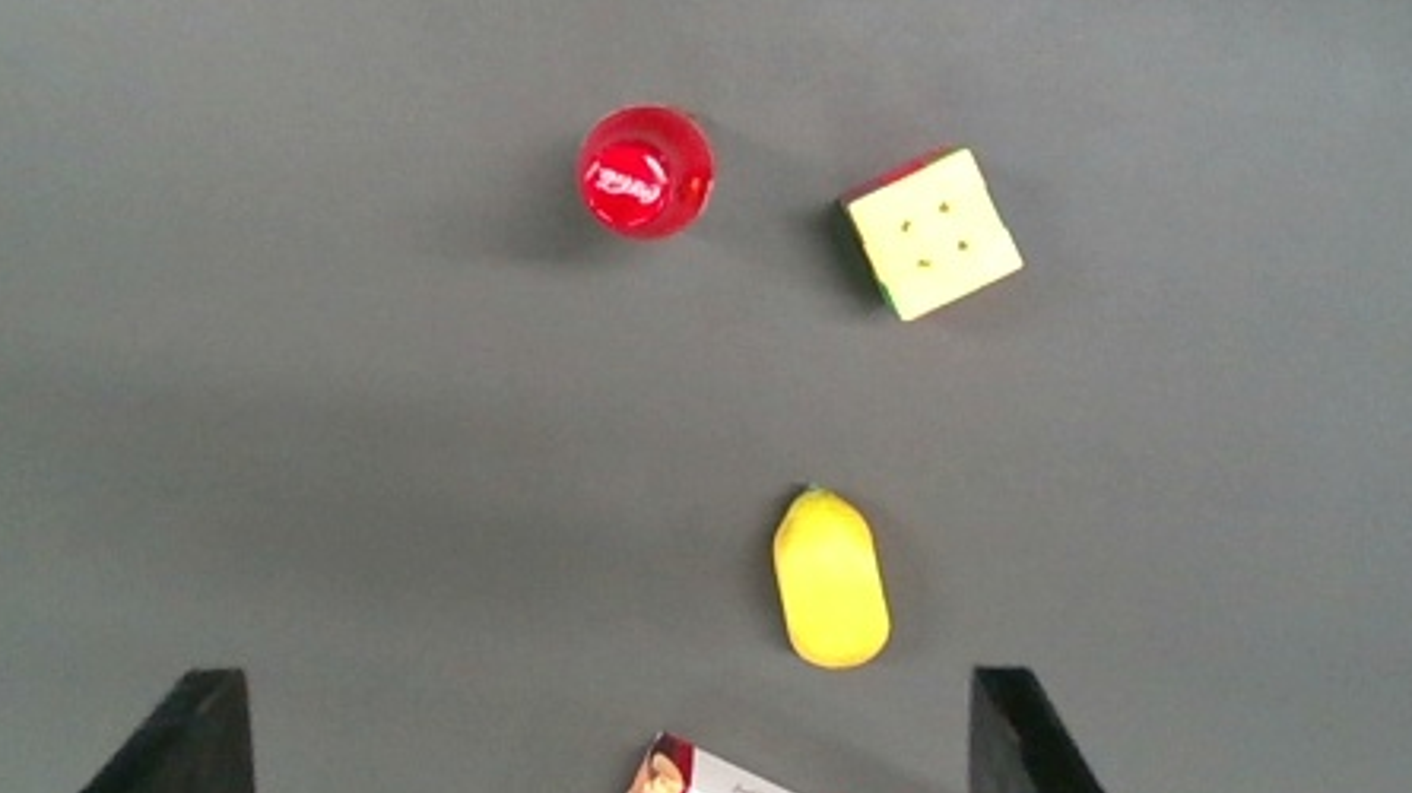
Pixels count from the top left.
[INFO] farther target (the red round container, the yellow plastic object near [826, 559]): the yellow plastic object
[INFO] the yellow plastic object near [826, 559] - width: 4cm
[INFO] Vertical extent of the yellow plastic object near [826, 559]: 5cm
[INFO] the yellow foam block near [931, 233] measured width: 6cm
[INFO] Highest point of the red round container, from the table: 15cm
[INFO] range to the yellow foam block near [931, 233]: 51cm
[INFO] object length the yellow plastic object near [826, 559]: 8cm
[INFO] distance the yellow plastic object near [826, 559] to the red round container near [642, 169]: 21cm
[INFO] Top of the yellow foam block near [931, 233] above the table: 4cm
